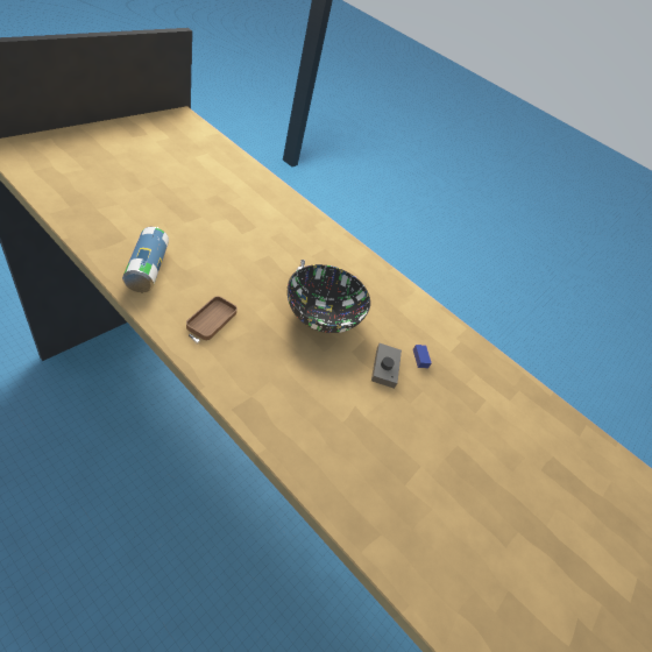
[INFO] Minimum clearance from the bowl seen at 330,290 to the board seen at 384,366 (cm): 5.6 cm
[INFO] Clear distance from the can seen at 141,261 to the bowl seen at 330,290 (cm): 23.7 cm
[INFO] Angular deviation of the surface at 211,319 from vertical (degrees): 89 deg
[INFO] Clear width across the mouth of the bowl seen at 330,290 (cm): 15.5 cm
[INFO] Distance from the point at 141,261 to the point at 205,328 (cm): 16.5 cm
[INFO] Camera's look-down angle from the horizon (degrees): 46 deg
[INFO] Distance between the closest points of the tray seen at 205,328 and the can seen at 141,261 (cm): 9.0 cm
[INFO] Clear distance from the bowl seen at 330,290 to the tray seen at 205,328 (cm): 9.5 cm
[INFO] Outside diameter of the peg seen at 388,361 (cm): 2.2 cm
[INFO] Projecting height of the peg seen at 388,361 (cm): 1.1 cm
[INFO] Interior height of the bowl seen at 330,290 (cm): 6.3 cm
